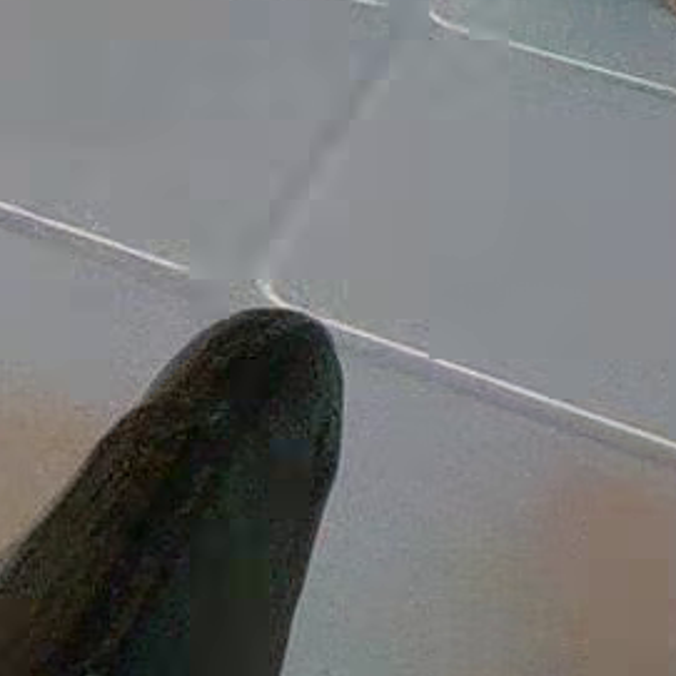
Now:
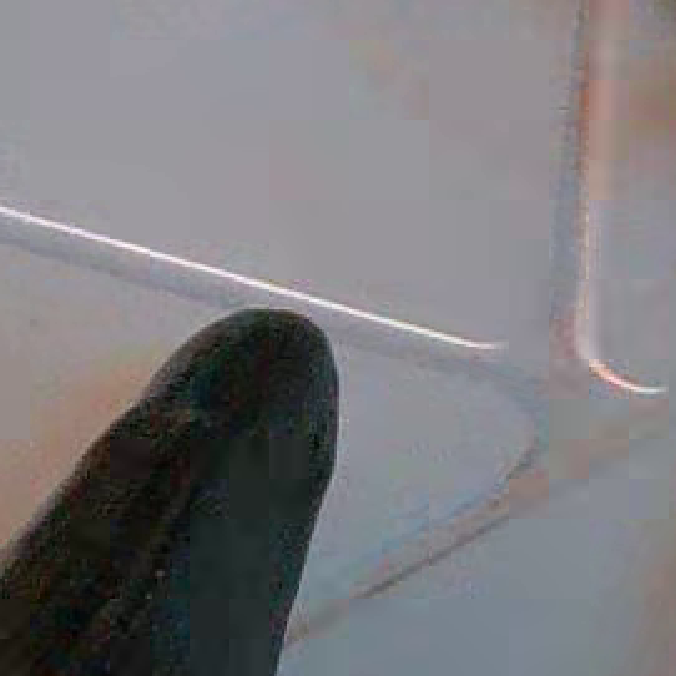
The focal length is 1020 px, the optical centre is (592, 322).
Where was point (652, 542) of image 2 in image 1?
out of view
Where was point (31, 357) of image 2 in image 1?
[422, 462]
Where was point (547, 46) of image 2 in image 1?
out of view
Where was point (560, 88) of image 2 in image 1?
out of view
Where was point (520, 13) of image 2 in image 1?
out of view
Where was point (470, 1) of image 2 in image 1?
out of view
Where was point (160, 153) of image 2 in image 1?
[497, 300]
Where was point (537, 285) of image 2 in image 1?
out of view
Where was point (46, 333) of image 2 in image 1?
[430, 443]
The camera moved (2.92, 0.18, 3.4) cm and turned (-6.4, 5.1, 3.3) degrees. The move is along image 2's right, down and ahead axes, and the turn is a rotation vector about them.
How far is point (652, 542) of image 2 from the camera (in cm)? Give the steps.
Same point in image 1: out of view, so can't triangulate
Depth by eye ≈ 12.4 cm
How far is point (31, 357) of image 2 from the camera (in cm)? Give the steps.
Same point in image 1: (422, 462)
Lens distortion: small
With the camera's turn undone = (422, 462) rotated by (6.4, -5.1, -3.3) degrees = (334, 361)
Disparity in x = 334 - 31 = 303 px
Pixels from centre = 334 - 592 = -258 px
Depth = (focal length · move right - pixels from centre · move ahead) / disparity = (1020 · 2.92 - (-258) · 3.4) / 303 = (2978.4 - (-877.2)) / 303 = 3855.6 / 303 = 12.7 cm
